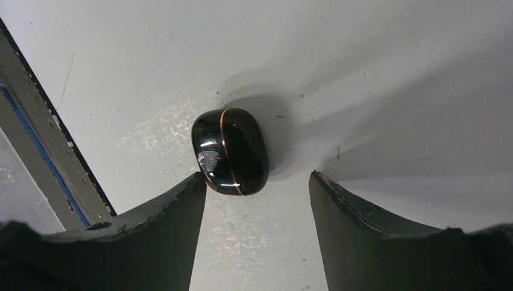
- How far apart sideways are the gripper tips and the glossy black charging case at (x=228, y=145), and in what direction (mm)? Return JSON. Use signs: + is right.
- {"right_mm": -15}
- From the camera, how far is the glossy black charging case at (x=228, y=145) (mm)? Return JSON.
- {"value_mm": 140}
